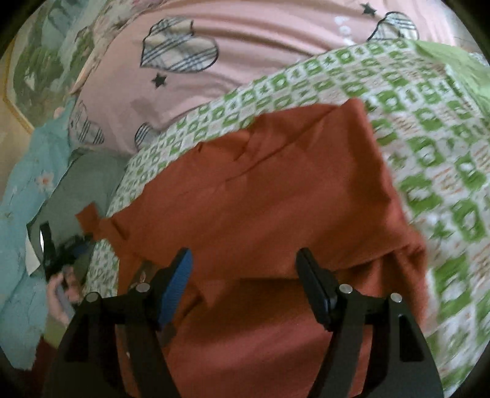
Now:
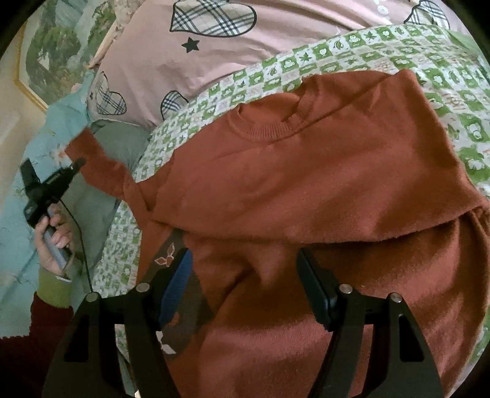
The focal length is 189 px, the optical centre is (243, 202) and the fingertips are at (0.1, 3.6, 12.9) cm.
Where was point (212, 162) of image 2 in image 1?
[176, 199]
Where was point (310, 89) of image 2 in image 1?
[259, 128]
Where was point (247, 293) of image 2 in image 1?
[199, 318]
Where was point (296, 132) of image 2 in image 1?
[244, 171]
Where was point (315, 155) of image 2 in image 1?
[259, 194]
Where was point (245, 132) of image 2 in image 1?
[202, 170]
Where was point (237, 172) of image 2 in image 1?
[195, 209]
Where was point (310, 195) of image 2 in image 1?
[253, 234]
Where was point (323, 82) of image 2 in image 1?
[271, 120]
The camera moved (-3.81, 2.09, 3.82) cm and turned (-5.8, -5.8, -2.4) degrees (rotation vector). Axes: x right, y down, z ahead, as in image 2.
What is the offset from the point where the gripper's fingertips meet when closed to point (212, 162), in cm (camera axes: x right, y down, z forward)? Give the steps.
Match in image 1: (176, 199)
Lens distortion: too large to triangulate
Depth ~ 29.8 cm
Right of the camera ~ -4.9 cm
Down from the camera ~ -6.5 cm
Offset = (right, down, depth) - fingertips = (-4.9, -6.5, 29.8) - (0.1, 3.6, 12.9) = (-5.0, -10.1, 16.9) cm
Between the fingers? no
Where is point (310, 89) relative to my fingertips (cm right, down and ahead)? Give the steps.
Match in image 1: (259, 128)
Lens distortion: too large to triangulate
Depth ~ 22.8 cm
Right of the camera ~ 9.8 cm
Down from the camera ~ -16.4 cm
Offset = (right, down, depth) - fingertips = (9.8, -16.4, 22.8) - (0.1, 3.6, 12.9) = (9.7, -20.0, 9.9) cm
Between the fingers? no
